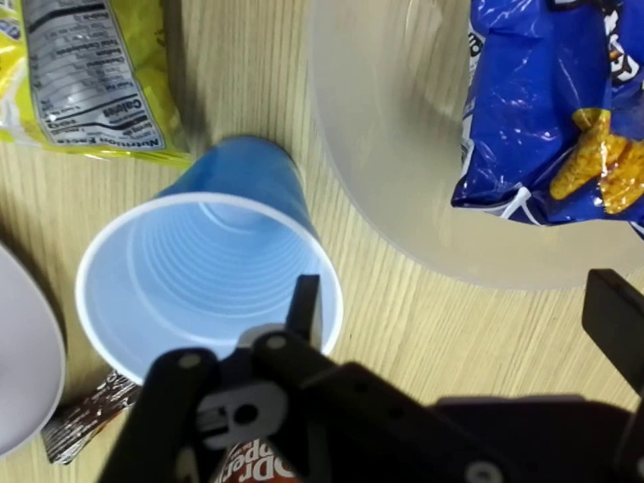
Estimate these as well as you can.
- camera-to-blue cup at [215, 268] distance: 26 centimeters.
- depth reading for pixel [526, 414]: 9 centimeters.
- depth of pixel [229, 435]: 12 centimeters.
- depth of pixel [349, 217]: 30 centimeters.
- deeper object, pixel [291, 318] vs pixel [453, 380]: Pixel [453, 380].
